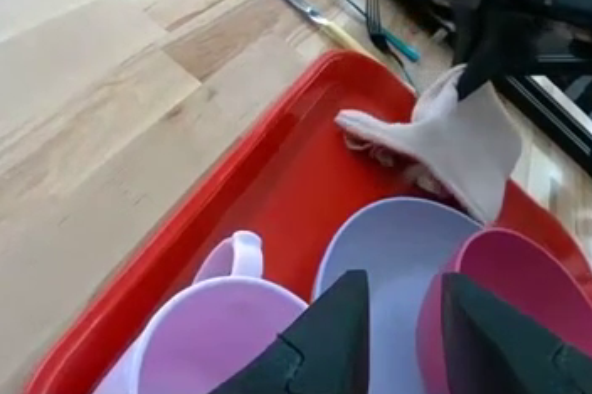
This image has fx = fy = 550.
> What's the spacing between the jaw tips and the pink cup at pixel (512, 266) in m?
0.285m
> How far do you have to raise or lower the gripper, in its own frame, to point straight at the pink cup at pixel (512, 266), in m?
down: 0.114m
